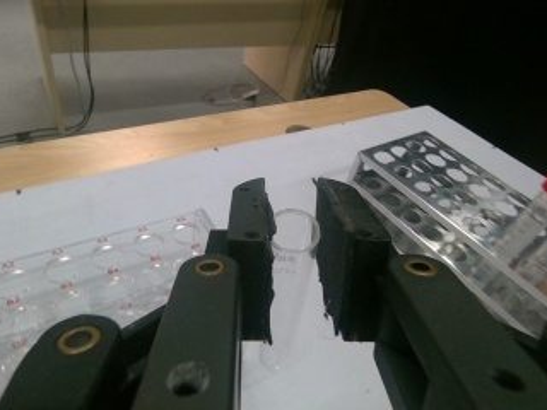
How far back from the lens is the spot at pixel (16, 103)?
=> 1.59 m.
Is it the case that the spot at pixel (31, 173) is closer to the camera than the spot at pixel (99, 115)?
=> Yes.
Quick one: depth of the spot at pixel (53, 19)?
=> 1.20 m.
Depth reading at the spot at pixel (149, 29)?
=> 1.36 m.
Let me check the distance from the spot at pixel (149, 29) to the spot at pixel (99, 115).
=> 0.47 m.
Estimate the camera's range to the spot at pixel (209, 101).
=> 1.86 m.
